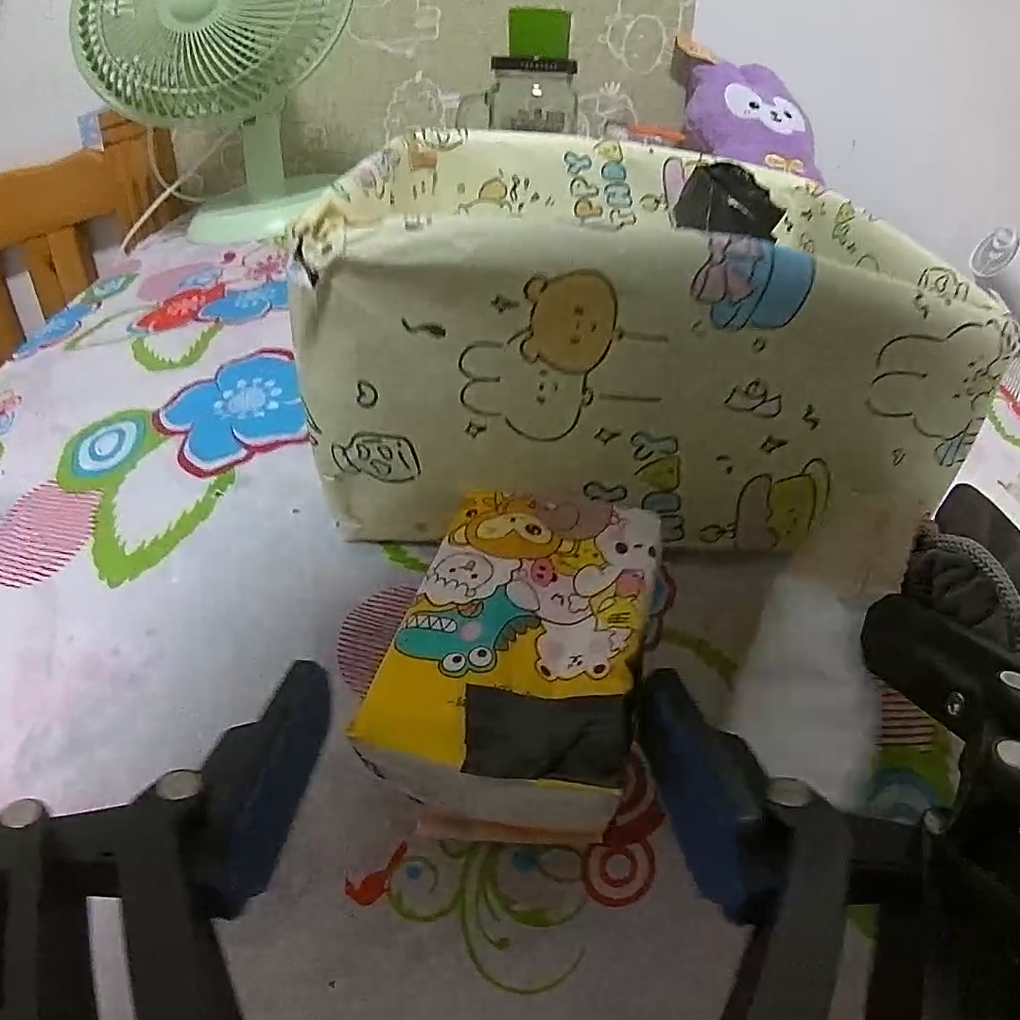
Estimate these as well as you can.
The pale-yellow fabric storage box is how far from the camera?
A) 0.123 metres B) 0.197 metres
A) 0.123 metres
Does the cartoon-print tissue pack fit in 0.08 metres of space side to side?
A) Yes B) No
A) Yes
please estimate depth for the floral sheet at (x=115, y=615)
A) 0.109 metres B) 0.155 metres
B) 0.155 metres
Quick one: depth of the cartoon-print tissue pack?
A) 0.111 metres B) 0.176 metres
A) 0.111 metres
How far apart are the floral sheet and the cartoon-print tissue pack at (x=525, y=649) in real space, point to point?
A) 0.060 metres B) 0.130 metres
B) 0.130 metres
